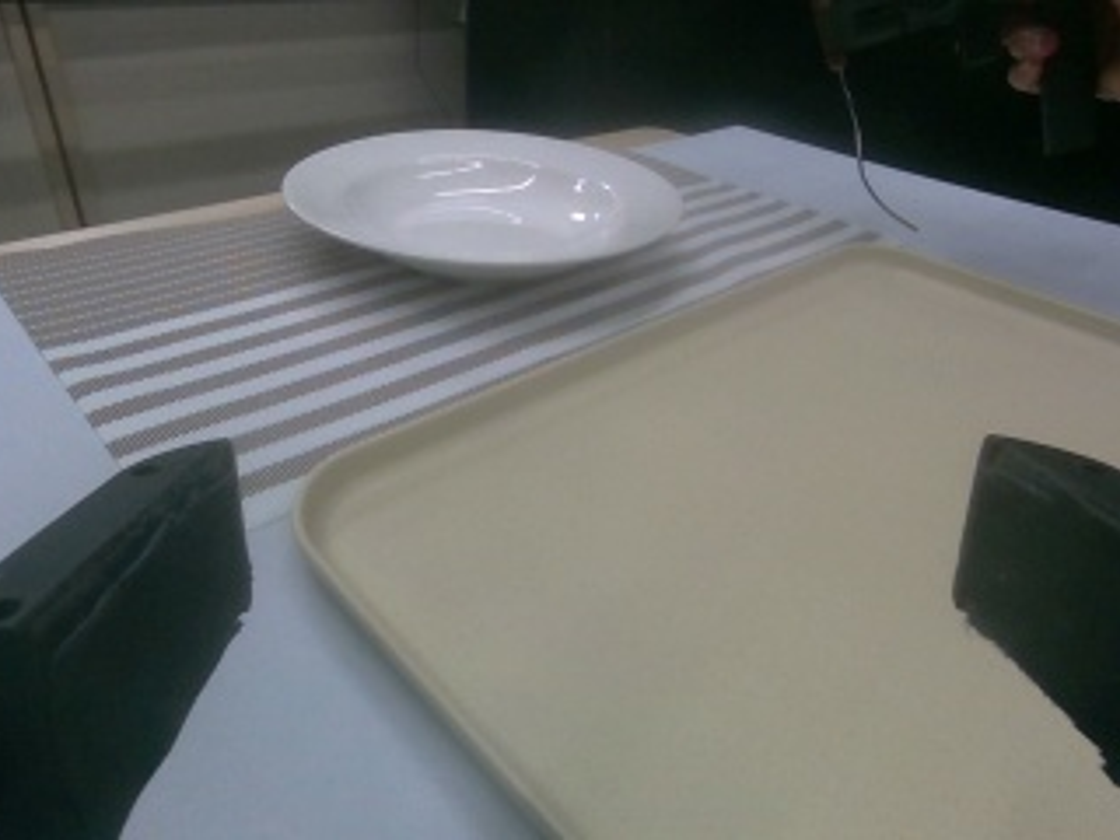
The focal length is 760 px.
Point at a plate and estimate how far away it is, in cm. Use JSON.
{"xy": [488, 204], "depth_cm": 46.8}
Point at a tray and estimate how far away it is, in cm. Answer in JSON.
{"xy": [638, 551], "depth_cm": 23.4}
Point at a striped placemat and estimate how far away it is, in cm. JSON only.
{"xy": [236, 330], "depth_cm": 33.6}
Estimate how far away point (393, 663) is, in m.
0.199
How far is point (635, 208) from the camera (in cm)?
42.4
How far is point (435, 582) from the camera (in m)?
0.219
